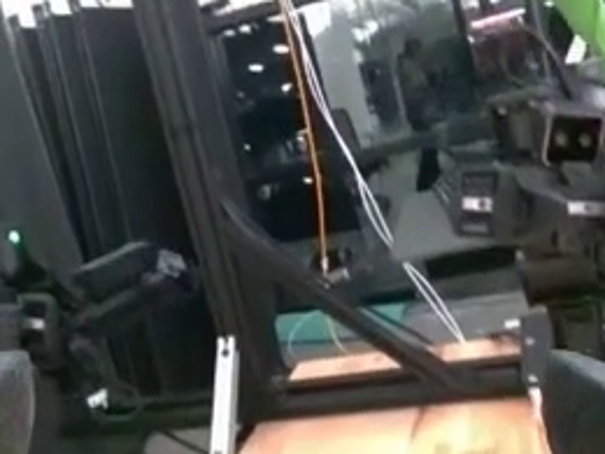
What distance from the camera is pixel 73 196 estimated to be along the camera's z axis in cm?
279.4

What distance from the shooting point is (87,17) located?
9.270 ft

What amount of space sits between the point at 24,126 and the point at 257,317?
204.4cm

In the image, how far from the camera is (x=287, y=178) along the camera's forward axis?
3.685m

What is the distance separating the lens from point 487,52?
3703 millimetres

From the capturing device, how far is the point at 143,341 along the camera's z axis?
2954mm

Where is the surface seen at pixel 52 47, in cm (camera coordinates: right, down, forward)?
(-94.0, -67.2, 276.0)

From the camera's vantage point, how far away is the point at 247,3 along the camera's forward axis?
11.910ft

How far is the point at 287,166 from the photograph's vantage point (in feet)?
12.092

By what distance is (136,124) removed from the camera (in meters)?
2.940

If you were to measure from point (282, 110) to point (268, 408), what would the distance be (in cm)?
291.0

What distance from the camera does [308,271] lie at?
2.812 ft

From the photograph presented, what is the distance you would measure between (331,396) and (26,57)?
226.2cm

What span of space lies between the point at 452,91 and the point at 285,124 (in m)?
0.824

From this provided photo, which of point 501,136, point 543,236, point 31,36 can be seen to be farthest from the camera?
point 31,36

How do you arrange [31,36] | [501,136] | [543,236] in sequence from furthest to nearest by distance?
1. [31,36]
2. [501,136]
3. [543,236]

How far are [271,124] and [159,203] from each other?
90.6cm

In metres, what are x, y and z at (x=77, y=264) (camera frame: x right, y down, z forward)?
(-0.843, 0.139, 2.752)

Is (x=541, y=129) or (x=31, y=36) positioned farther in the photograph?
(x=31, y=36)

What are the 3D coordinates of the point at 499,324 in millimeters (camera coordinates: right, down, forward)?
(248, 125, 984)

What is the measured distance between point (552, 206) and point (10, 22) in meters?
2.559
